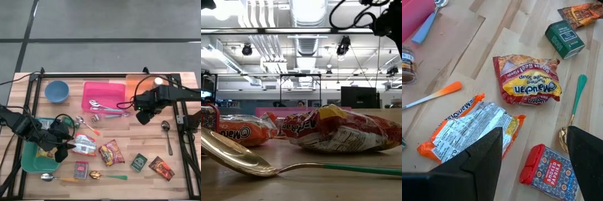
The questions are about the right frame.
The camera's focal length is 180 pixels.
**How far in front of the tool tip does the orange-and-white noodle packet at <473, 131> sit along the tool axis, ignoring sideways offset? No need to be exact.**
~142 millimetres

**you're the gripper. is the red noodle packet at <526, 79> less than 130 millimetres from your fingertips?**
no

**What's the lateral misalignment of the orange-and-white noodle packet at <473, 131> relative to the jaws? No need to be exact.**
left 79 millimetres

